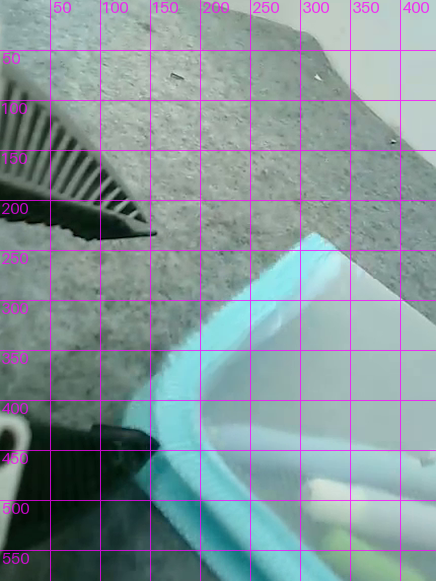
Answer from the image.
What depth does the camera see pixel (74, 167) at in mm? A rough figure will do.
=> About 93 millimeters.
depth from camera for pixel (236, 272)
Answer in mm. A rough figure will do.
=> About 200 millimeters.
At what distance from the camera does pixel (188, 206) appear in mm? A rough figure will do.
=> About 214 millimeters.
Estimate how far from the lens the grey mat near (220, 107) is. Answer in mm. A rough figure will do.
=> About 294 millimeters.
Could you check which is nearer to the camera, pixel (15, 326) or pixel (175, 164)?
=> Pixel (15, 326).
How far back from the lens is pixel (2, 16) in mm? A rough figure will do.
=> About 251 millimeters.
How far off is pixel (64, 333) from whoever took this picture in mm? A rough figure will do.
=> About 147 millimeters.
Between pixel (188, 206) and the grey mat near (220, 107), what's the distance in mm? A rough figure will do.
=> About 113 millimeters.
